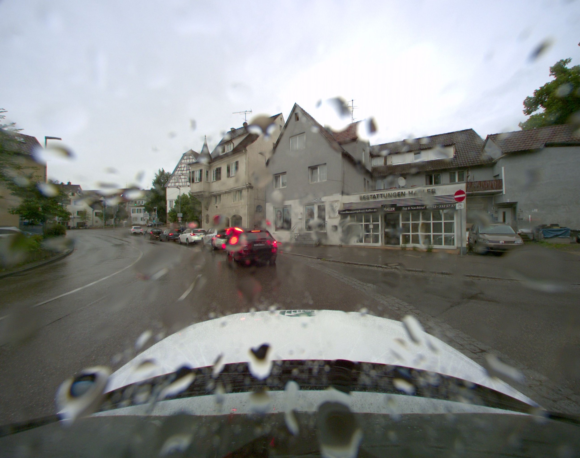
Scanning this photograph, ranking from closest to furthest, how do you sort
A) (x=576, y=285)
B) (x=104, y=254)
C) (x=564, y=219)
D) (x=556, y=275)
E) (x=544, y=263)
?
(x=576, y=285)
(x=556, y=275)
(x=544, y=263)
(x=104, y=254)
(x=564, y=219)

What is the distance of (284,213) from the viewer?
22.6 m

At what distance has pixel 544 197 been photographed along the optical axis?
1687 cm

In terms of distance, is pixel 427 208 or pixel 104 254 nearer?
pixel 427 208

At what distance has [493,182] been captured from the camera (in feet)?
60.2

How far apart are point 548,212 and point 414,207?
13.6 m

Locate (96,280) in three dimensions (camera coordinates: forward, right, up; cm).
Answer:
(686, -626, -165)

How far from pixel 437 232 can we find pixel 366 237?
13.6 feet

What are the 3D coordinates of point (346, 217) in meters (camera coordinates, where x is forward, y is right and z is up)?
(16.00, 3.83, 0.72)

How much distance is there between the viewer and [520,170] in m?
17.6

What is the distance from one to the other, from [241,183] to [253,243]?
15571mm

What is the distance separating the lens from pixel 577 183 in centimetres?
1604

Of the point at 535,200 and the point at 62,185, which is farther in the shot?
the point at 535,200

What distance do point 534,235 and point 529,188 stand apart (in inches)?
159

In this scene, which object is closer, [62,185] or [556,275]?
[556,275]

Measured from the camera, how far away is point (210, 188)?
2626 centimetres

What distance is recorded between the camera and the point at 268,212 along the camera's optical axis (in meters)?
20.2

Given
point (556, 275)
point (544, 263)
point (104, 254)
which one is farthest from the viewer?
point (104, 254)

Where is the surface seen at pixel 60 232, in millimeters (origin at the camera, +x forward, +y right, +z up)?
(15154, -16281, -294)

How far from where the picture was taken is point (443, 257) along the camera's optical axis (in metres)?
9.94

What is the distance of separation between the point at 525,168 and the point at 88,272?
2873cm

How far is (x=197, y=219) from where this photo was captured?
36.7 meters

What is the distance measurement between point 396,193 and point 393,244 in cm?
414
